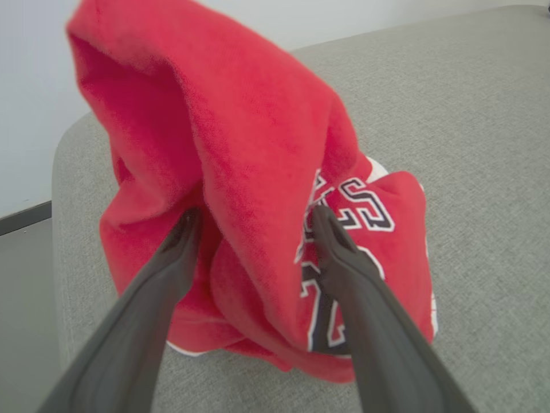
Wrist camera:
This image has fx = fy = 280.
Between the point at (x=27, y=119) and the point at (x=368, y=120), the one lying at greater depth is the point at (x=27, y=119).
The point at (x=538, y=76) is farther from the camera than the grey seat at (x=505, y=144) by 10 cm.
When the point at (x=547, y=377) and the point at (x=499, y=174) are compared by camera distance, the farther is the point at (x=499, y=174).
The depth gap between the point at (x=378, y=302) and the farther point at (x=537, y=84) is 28 cm.
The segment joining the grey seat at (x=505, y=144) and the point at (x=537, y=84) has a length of 15 cm.
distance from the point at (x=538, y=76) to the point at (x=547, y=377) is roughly 37 cm
